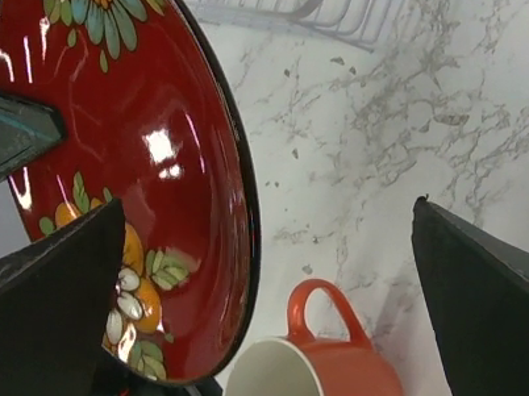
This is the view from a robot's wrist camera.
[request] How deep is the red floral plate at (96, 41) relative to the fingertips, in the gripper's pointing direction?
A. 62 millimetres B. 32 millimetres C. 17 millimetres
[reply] A
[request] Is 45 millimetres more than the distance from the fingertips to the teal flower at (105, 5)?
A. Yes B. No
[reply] B
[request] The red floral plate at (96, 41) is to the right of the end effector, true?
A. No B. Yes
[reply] A
